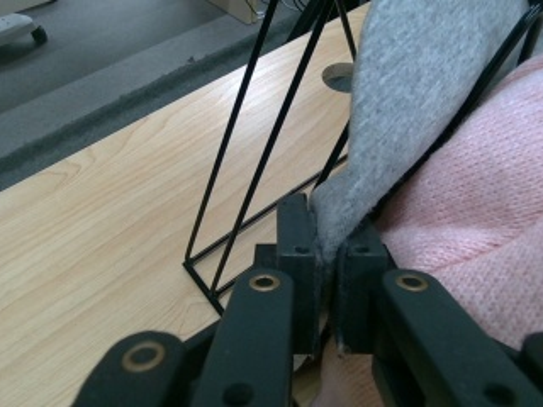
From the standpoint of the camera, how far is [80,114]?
122.3cm

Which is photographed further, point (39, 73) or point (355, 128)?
point (39, 73)

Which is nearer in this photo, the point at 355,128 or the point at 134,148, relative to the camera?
the point at 355,128

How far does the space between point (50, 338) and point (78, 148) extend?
1.054m

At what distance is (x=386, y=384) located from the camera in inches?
2.71

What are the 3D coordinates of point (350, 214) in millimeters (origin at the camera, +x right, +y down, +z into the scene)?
(20, 3, 91)

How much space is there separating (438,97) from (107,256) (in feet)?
0.755

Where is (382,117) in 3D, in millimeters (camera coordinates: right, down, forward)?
(28, -22, 92)

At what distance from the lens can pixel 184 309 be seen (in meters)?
0.230

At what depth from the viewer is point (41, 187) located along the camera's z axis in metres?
0.291

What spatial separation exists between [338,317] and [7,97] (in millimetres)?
1571

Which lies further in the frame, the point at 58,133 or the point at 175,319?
the point at 58,133

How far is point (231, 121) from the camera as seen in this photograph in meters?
0.184

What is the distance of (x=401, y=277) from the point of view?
7.2 centimetres

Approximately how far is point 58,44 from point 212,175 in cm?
161.9

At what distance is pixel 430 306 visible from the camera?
0.063 m

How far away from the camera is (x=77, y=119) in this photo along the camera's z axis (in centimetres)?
120.8
